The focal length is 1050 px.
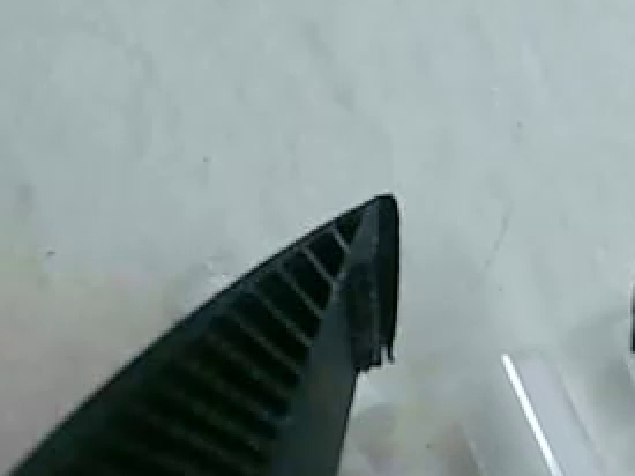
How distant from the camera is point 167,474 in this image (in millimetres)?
95

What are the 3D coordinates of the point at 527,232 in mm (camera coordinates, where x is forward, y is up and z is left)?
(200, 1, -40)

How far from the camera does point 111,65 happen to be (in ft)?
0.779

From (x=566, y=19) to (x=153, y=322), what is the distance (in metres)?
0.104

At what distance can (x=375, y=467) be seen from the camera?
0.192 m

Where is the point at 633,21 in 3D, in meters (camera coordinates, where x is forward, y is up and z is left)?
(0.209, 0.044, -0.066)

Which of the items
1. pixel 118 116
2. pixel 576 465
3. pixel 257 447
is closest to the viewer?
pixel 257 447

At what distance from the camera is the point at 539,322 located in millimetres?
193

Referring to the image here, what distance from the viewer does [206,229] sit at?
0.713 ft

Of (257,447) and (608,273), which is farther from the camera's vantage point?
(608,273)

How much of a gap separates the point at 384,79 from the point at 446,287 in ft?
0.157

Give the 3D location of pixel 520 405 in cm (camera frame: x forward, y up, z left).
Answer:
(17.5, -2.8, -3.4)

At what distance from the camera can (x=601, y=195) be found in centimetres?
19.8

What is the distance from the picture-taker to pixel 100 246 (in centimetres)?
22.2

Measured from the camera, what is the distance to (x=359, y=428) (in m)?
0.196

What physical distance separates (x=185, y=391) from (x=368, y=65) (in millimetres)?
129

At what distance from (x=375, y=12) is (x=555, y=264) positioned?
0.229 feet

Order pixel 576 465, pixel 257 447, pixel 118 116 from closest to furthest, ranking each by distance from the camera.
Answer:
pixel 257 447 < pixel 576 465 < pixel 118 116

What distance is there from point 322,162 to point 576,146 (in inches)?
2.04

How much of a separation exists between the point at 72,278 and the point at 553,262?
9.7 centimetres

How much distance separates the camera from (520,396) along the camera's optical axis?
0.575ft

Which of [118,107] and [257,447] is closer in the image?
[257,447]

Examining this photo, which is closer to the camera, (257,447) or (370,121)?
(257,447)
